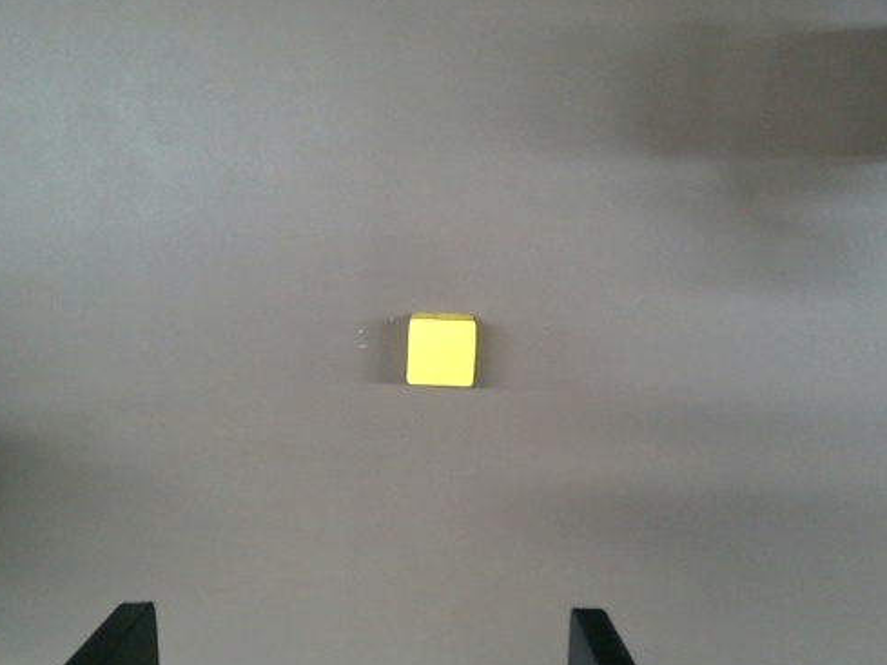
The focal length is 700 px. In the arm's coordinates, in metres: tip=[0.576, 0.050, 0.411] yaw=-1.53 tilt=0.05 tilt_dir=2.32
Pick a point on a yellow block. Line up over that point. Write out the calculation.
Yellow block: at (441, 339)
Going straight down, the gripper lands at: (414, 381)
Error right in the image ≈ 0.019 m
Error up in the image ≈ 0.030 m
Image right, in the arm's axes = (cos(yaw), sin(yaw)) = (cos(-1.53), sin(-1.53)) = (0.041, -0.999)
Image up, in the arm's axes = (-sin(yaw), cos(yaw)) = (0.999, 0.041)
Move = error right · image right + error up · image up = 0.019 · (0.041, -0.999) + 0.030 · (0.999, 0.041) = (0.031, -0.018) m
Target = tip + move = (0.576, 0.050) + (0.031, -0.018) = (0.607, 0.032) m
Distance to move = √(0.031² + (-0.018)²) = 0.036 m
Lined up before moving (within 0.02 m)? 0.036 ≥ 0.02, so no
